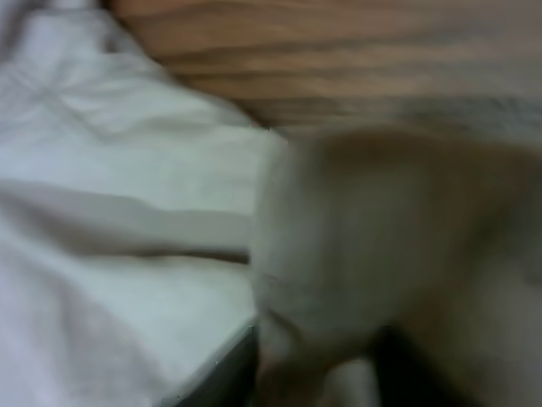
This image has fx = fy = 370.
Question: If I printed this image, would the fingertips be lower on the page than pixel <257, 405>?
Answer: no

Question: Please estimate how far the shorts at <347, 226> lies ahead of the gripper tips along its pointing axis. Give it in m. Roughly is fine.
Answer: 0.03 metres

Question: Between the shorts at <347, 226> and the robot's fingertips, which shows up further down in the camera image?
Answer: the robot's fingertips

